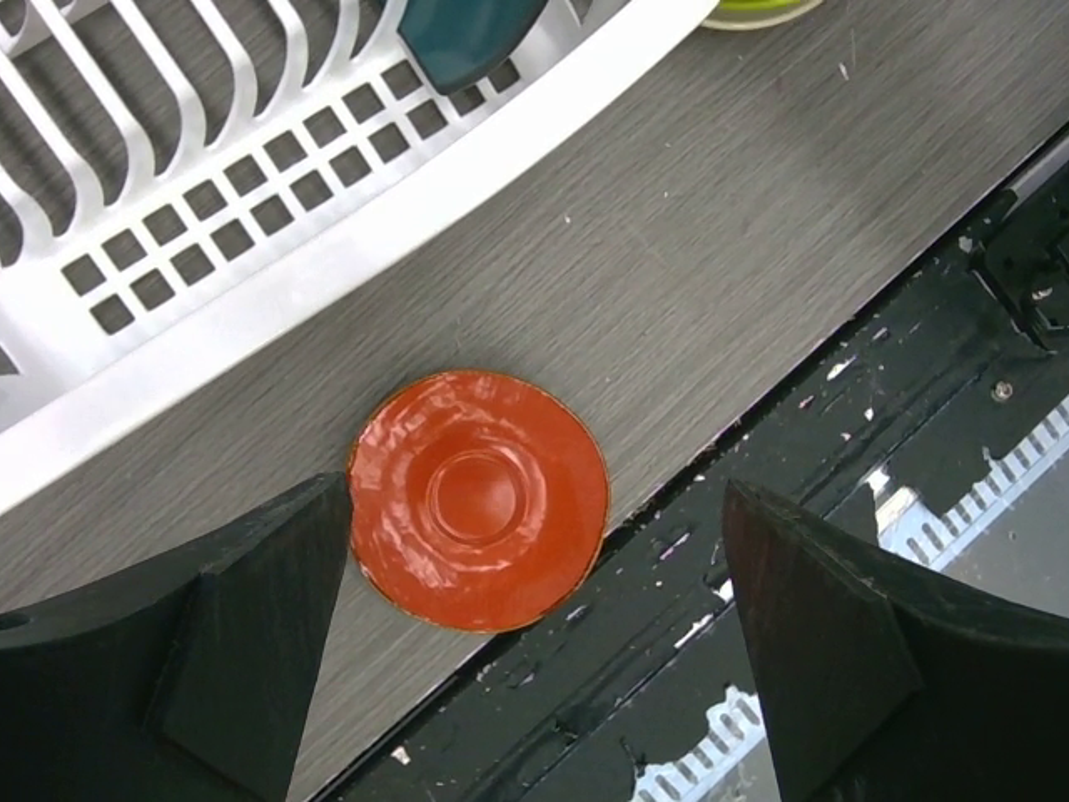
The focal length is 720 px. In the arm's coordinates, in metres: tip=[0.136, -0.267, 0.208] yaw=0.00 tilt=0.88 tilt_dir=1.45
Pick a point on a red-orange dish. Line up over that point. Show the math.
Red-orange dish: pixel (478, 498)
Where the gripper would land: (478, 441)
Error right in the image: about 0.000 m
Error up in the image: about -0.026 m
Image right, in the arm's axes = (cos(yaw), sin(yaw)) = (cos(0.00), sin(0.00)) = (1.000, 0.000)
Image up, in the arm's axes = (-sin(yaw), cos(yaw)) = (0.000, 1.000)
Move = error right * image right + error up * image up = 0.000 * (1.000, 0.000) + (-0.026) * (0.000, 1.000) = (0.000, -0.026) m
Target = tip + move = (0.136, -0.267) + (0.000, -0.026) = (0.136, -0.293) m
Length of the move = sqrt(0.000^2 + (-0.026)^2) = 0.026 m
Lined up already (within 0.02 m)? 0.026 >= 0.02, so no
